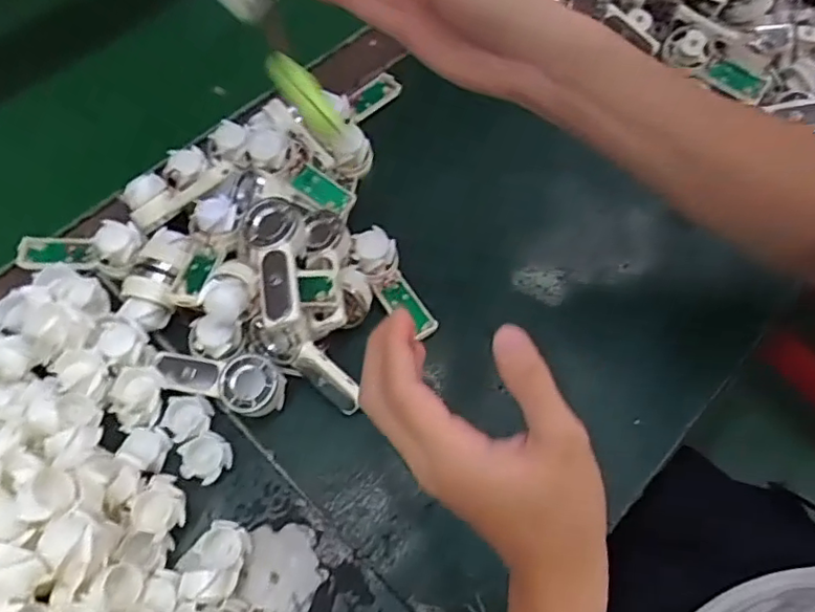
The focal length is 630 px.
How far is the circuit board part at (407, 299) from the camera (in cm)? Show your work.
Endpoints: (381, 277), (427, 338)
Physical span ~ 5.7 cm
Span in the image = sqrt((427 - 381)**2 + (338 - 277)**2) = 76 px
Depth = focal length * physical span / span in the image = 630 * 5.7 / 76 = 47.2 cm
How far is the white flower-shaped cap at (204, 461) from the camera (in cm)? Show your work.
Endpoints: (176, 452), (233, 452)
Physical span ~ 3.7 cm
Span in the image = 233 - 176 = 57 px
Depth = focal length * physical span / span in the image = 630 * 3.7 / 57 = 40.9 cm
